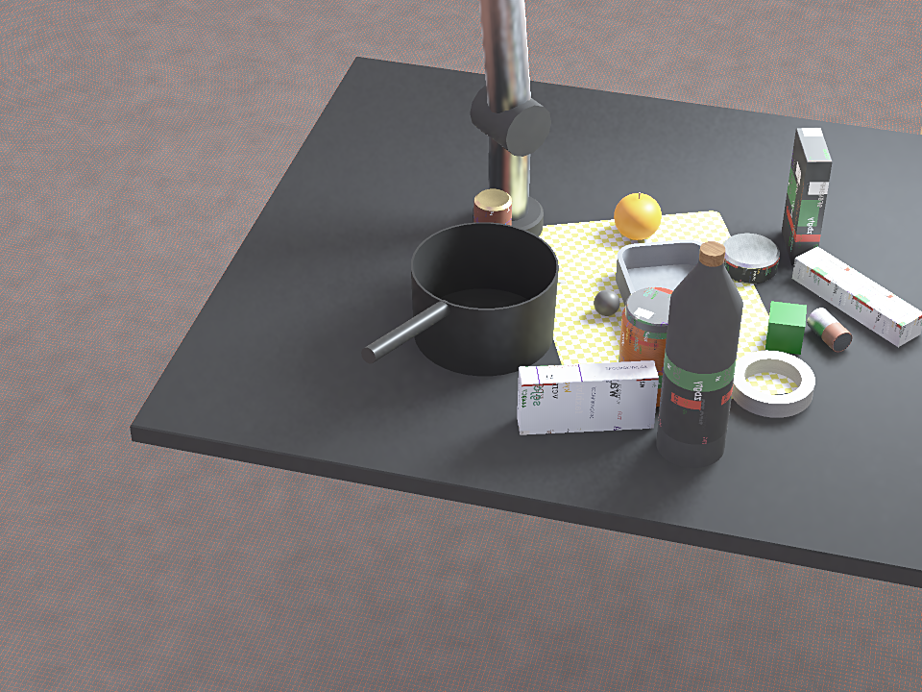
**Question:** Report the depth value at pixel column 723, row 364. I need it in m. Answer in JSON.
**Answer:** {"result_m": 2.2}

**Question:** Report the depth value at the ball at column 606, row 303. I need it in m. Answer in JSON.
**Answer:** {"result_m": 2.5}

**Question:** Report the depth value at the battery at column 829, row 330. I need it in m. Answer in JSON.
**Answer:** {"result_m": 2.5}

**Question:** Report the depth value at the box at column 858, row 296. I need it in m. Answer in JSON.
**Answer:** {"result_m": 2.5}

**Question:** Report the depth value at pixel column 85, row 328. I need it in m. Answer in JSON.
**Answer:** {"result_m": 3.9}

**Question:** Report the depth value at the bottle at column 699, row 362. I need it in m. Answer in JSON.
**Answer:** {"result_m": 2.2}

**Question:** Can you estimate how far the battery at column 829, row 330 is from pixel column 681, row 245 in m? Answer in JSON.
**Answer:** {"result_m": 0.3}

